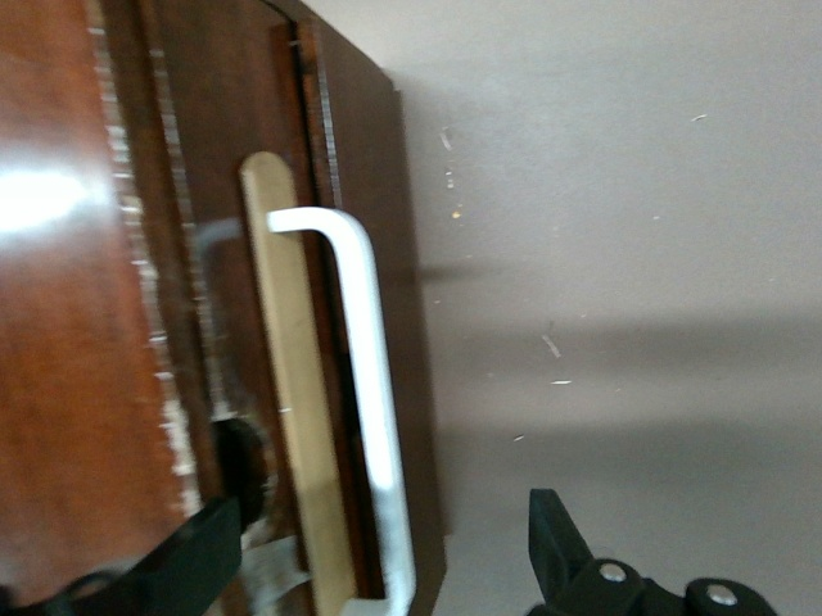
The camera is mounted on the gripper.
1. depth from camera for the white handle
Answer in cm. Round it. Format: JSON
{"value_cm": 17}
2. Say whether I should move up or down, in my camera's view, to point at the white handle. Format: JSON
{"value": "up"}
